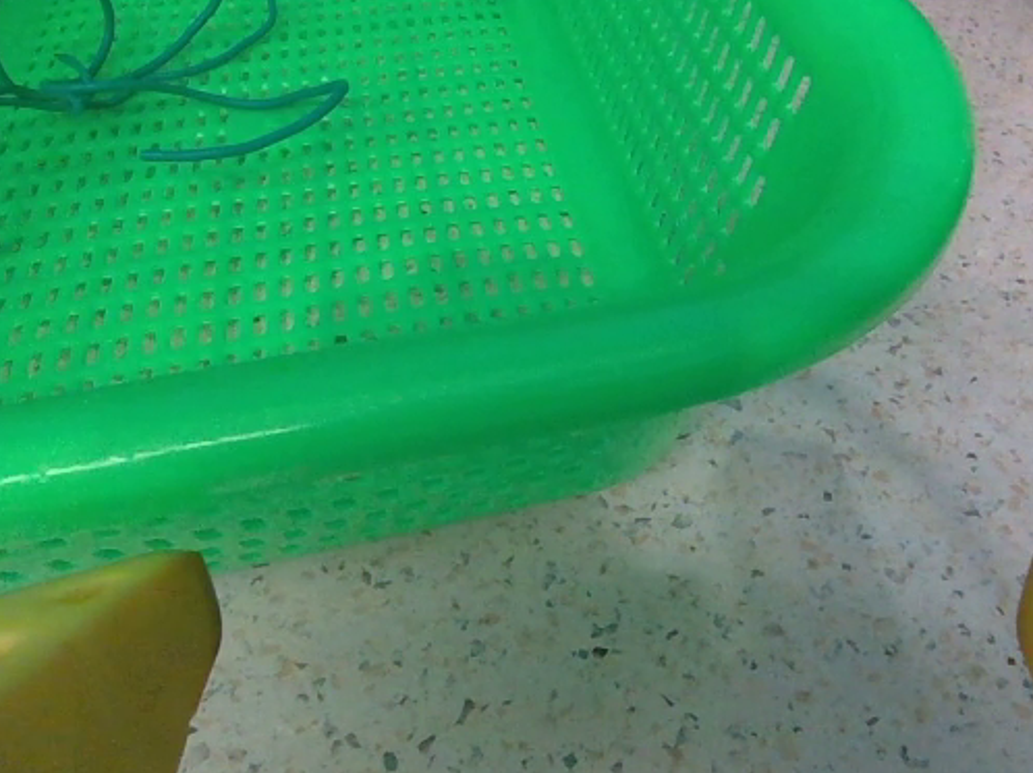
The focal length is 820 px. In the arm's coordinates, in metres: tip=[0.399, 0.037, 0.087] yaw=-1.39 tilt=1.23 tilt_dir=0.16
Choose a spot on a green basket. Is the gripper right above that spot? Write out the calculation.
Green basket: pixel (639, 158)
Where the gripper would land: (594, 767)
Offset right in the picture ~ 0.010 m
Offset up in the picture ~ 0.137 m
Picture right, in the arm's axes = (cos(yaw), sin(yaw)) = (cos(-1.39), sin(-1.39)) = (0.180, -0.984)
Picture up, in the arm's axes = (-sin(yaw), cos(yaw)) = (0.984, 0.180)
Move = offset right * picture right + offset up * picture up = 0.010 * (0.180, -0.984) + 0.137 * (0.984, 0.180) = (0.137, 0.015) m
New position = tip + move = (0.399, 0.037) + (0.137, 0.015) = (0.536, 0.052) m
Distance to move = sqrt(0.137**2 + 0.015**2) = 0.138 m
Lined up (within 0.02 m)? 0.138 >= 0.02, so no
